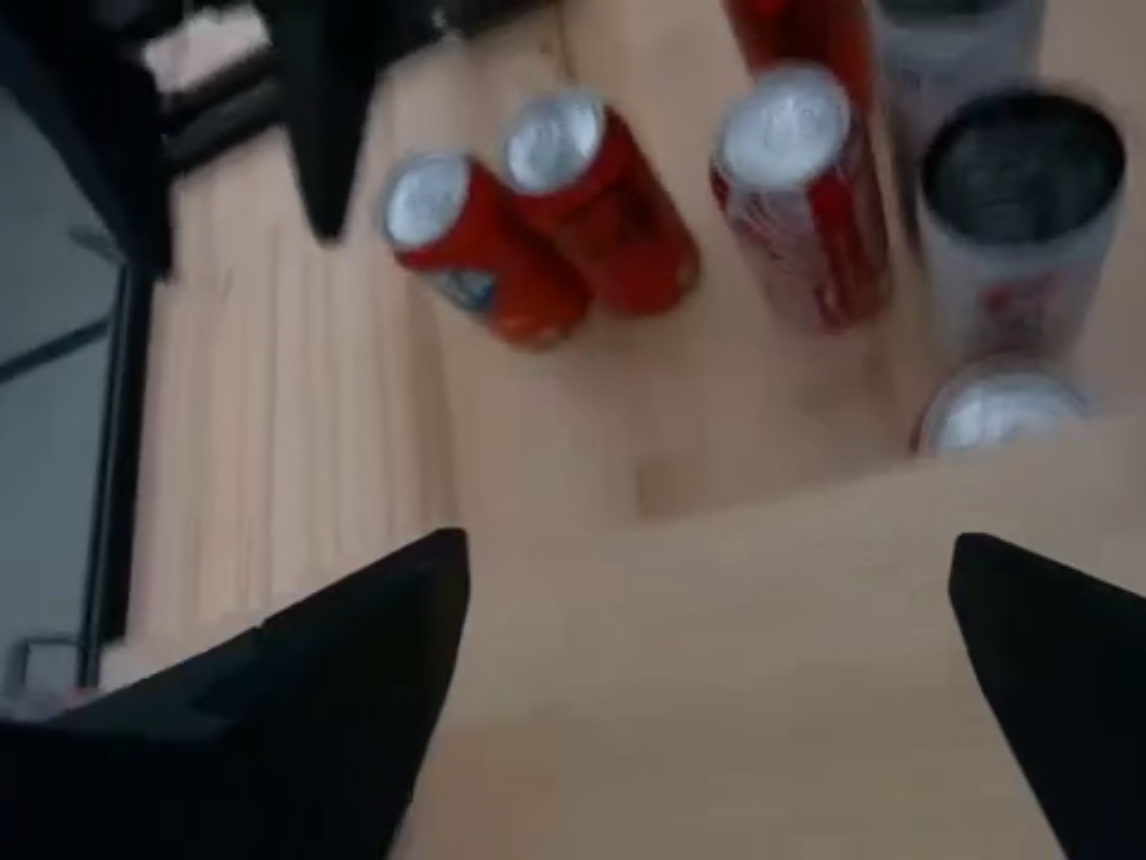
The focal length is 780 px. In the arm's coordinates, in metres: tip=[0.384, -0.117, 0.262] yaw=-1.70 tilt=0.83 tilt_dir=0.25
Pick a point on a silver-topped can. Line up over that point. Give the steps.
Silver-topped can: pixel (1011, 402)
Going straight down, the gripper lands at: (848, 664)
Offset right in the picture: about 0.055 m
Offset up in the picture: about 0.077 m
Picture right, in the arm's axes = (cos(yaw), sin(yaw)) = (cos(-1.70), sin(-1.70)) = (-0.129, -0.992)
Picture up, in the arm's axes = (-sin(yaw), cos(yaw)) = (0.992, -0.129)
Move = offset right * picture right + offset up * picture up = 0.055 * (-0.129, -0.992) + 0.077 * (0.992, -0.129) = (0.069, -0.064) m
New position = tip + move = (0.384, -0.117) + (0.069, -0.064) = (0.453, -0.181) m
Distance to move = sqrt(0.069^2 + (-0.064)^2) = 0.094 m
Lined up to begin with (within 0.02 m)? 0.094 >= 0.02, so no
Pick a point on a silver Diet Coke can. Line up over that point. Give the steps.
Silver Diet Coke can: pixel (1020, 170)
Going straight down, the gripper lands at: (848, 664)
Offset right in the picture: about 0.065 m
Offset up in the picture: about 0.127 m
Picture right, in the arm's axes = (cos(yaw), sin(yaw)) = (cos(-1.70), sin(-1.70)) = (-0.129, -0.992)
Picture up, in the arm's axes = (-sin(yaw), cos(yaw)) = (0.992, -0.129)
Move = offset right * picture right + offset up * picture up = 0.065 * (-0.129, -0.992) + 0.127 * (0.992, -0.129) = (0.118, -0.081) m
New position = tip + move = (0.384, -0.117) + (0.118, -0.081) = (0.502, -0.198) m
Distance to move = sqrt(0.118^2 + (-0.081)^2) = 0.143 m
Lined up to begin with (within 0.02 m)? 0.143 >= 0.02, so no
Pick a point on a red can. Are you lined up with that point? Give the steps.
Red can: pixel (459, 237)
Going straight down, the gripper lands at: (848, 664)
Offset right in the picture: about -0.154 m
Offset up in the picture: about 0.194 m
Picture right, in the arm's axes = (cos(yaw), sin(yaw)) = (cos(-1.70), sin(-1.70)) = (-0.129, -0.992)
Picture up, in the arm's axes = (-sin(yaw), cos(yaw)) = (0.992, -0.129)
Move = offset right * picture right + offset up * picture up = -0.154 * (-0.129, -0.992) + 0.194 * (0.992, -0.129) = (0.212, 0.128) m
New position = tip + move = (0.384, -0.117) + (0.212, 0.128) = (0.596, 0.011) m
Distance to move = sqrt(0.212^2 + 0.128^2) = 0.248 m
Lined up (within 0.02 m)? 0.248 >= 0.02, so no
